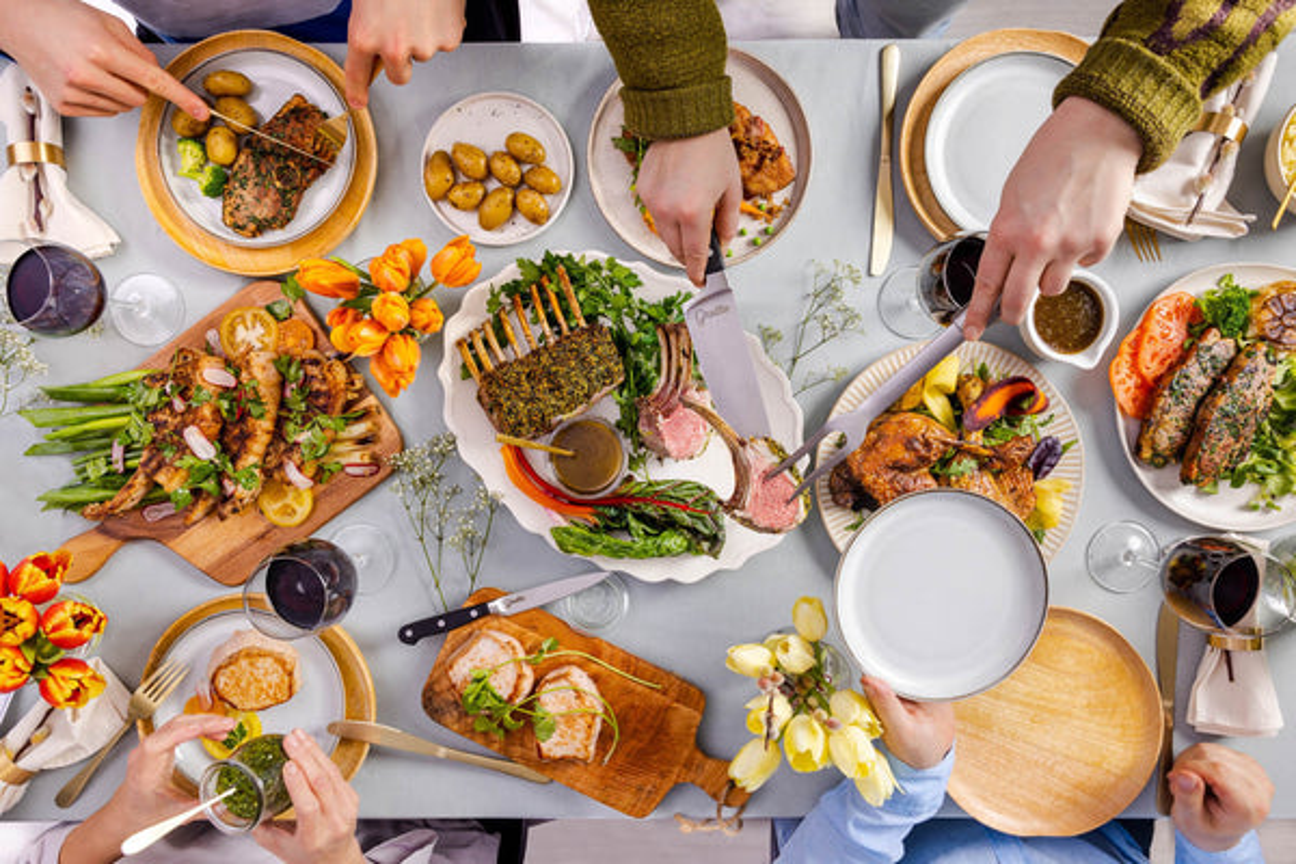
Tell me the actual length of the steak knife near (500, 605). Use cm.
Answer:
23.9 centimeters
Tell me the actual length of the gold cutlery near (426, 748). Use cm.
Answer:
24.2 centimeters
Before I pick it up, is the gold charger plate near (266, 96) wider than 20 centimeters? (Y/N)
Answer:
Y
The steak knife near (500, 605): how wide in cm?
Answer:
1.7 centimeters
